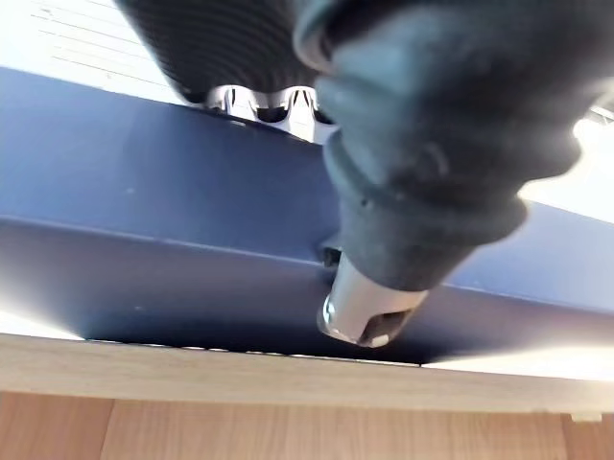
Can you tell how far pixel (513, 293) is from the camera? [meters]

0.102 meters

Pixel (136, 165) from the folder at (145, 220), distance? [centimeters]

1.7 centimeters

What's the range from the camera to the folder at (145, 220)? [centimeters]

7.9 centimeters

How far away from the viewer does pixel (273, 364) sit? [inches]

4.8 inches

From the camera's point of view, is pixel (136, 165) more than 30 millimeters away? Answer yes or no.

Yes

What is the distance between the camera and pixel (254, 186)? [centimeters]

8.7 centimeters

